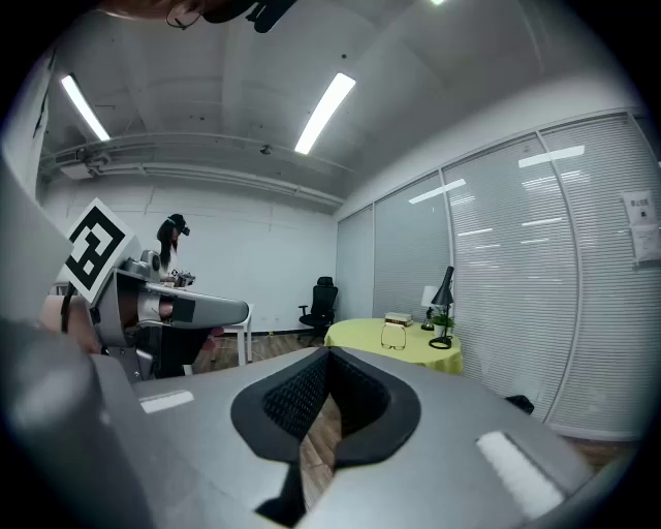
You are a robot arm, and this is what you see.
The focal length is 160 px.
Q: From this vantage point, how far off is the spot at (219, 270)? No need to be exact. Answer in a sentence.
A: Relative to the camera, the spot at (219, 270) sits at a depth of 2.4 metres.
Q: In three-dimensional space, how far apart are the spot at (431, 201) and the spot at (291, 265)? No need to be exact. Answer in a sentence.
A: The distance from the spot at (431, 201) to the spot at (291, 265) is 2.5 metres.
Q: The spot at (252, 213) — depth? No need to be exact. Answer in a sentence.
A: From the lens, the spot at (252, 213) is about 2.7 metres away.
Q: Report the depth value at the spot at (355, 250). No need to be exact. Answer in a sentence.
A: The camera depth at the spot at (355, 250) is 2.7 metres.
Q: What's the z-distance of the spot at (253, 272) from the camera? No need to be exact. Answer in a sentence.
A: From where the picture was taken, the spot at (253, 272) is about 2.7 metres away.
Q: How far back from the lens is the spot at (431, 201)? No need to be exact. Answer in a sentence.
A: Along the camera's viewing axis, the spot at (431, 201) is 1.5 metres out.
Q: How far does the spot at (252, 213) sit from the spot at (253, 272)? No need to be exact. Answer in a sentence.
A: The straight-line distance between the spot at (253, 272) and the spot at (252, 213) is 1.1 metres.
